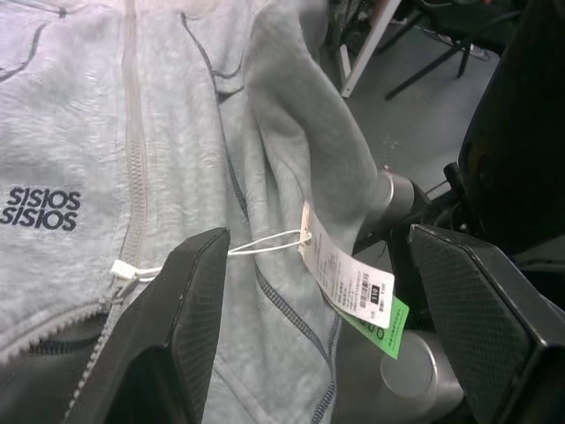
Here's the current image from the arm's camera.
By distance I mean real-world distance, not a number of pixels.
A straight line from the spot at x=134, y=144 to the spot at x=141, y=302 would be 0.11 meters long.
The spot at x=163, y=300 and the spot at x=96, y=287 differ in depth, and the closer of them is the spot at x=163, y=300.
Of the spot at x=433, y=276 and the spot at x=134, y=144, the one farther from the camera is the spot at x=134, y=144.
Between the spot at x=141, y=302 and the spot at x=264, y=269, the one lying at greater depth is the spot at x=264, y=269.
The spot at x=300, y=180 lies at roughly 0.18 meters from the camera.
